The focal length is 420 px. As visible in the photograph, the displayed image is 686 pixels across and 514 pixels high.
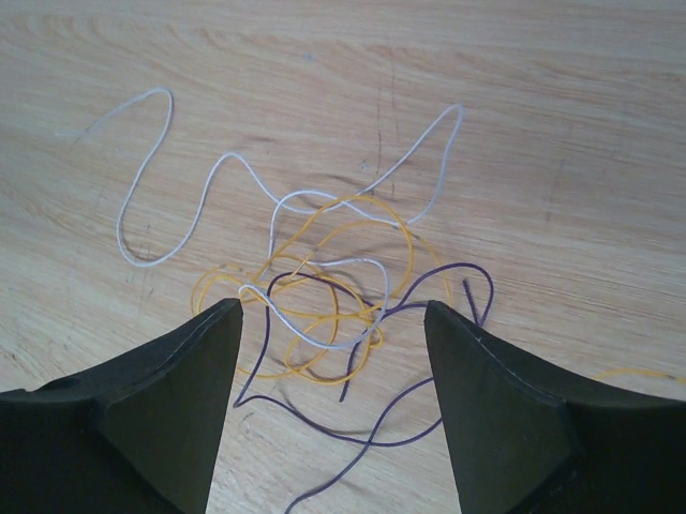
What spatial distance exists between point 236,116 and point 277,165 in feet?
0.174

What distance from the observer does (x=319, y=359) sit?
0.263 m

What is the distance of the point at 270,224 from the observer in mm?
285

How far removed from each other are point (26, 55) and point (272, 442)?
0.413 metres

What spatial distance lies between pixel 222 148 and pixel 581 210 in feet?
0.777

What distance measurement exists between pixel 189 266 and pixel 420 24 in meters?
0.226

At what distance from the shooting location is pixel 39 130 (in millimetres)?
371

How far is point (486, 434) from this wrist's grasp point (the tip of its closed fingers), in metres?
0.073

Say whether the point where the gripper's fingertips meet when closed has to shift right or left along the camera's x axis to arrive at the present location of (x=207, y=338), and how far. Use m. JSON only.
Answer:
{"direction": "left", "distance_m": 0.032}

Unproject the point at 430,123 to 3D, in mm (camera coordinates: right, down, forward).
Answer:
(52, -83, 256)

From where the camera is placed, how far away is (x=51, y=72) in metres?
0.373

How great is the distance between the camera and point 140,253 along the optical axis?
319 millimetres

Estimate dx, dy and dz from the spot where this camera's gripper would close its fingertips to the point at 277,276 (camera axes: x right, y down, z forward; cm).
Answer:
(-4.0, -0.7, 13.0)

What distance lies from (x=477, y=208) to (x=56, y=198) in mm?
343

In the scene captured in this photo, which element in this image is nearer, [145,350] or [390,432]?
[145,350]

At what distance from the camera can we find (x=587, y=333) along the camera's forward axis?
0.711ft

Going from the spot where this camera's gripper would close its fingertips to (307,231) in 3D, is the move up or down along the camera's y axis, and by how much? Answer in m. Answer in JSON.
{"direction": "up", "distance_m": 0.036}

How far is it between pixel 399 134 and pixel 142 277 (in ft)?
0.706

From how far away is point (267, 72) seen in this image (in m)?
0.299

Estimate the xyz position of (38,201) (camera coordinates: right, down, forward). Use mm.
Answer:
(-268, -50, 362)

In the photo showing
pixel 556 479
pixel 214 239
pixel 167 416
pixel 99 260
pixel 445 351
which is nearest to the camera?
pixel 556 479

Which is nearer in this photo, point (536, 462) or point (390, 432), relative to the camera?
point (536, 462)

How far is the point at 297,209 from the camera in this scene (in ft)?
0.914

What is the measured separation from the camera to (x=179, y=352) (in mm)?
95

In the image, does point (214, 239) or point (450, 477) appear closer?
point (450, 477)

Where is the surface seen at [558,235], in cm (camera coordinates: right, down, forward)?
(11.5, -1.3, 22.6)

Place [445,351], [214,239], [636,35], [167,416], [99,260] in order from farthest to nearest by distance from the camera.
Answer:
1. [99,260]
2. [214,239]
3. [636,35]
4. [445,351]
5. [167,416]
